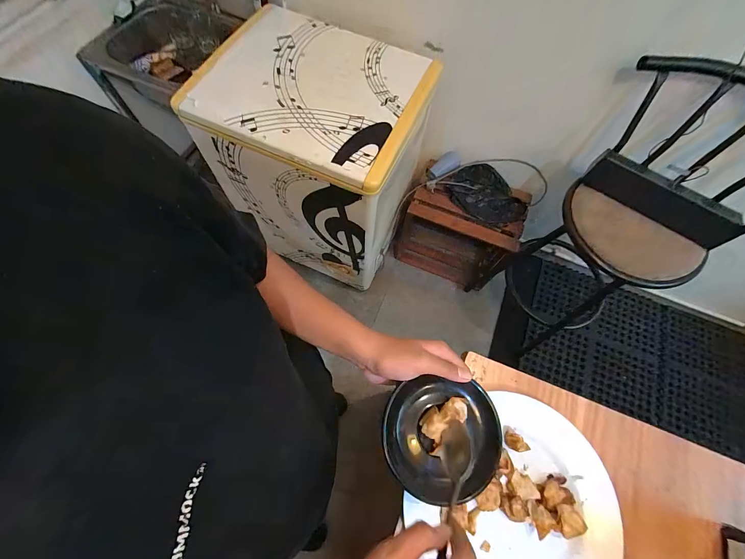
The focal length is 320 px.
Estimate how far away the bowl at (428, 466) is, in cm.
36.1
